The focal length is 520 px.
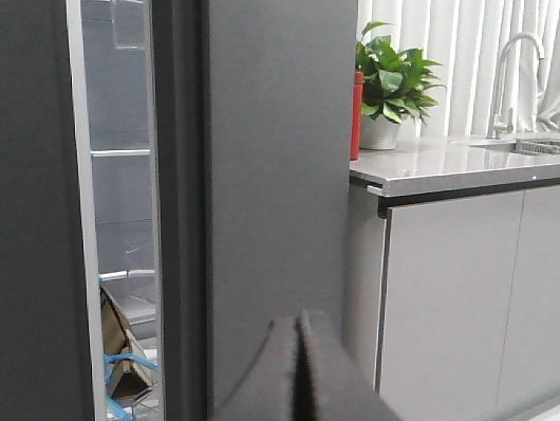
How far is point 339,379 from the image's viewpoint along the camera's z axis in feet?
0.28

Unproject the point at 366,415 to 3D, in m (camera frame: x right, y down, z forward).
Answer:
(0.012, 0.030, 0.075)

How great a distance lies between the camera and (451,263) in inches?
45.99

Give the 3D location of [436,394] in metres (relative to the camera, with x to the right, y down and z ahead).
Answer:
(0.376, 0.439, 1.236)

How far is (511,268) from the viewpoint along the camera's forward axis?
51.80 inches

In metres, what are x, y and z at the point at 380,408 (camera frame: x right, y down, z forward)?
(0.015, 0.029, 0.077)

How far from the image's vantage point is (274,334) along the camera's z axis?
100 mm

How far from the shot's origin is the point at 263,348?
0.318 feet

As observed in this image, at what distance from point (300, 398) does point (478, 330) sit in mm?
1319

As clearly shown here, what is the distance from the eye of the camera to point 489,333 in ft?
4.32

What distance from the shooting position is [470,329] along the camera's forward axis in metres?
1.26

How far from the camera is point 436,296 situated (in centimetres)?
116.0

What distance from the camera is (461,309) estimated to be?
122.5 cm
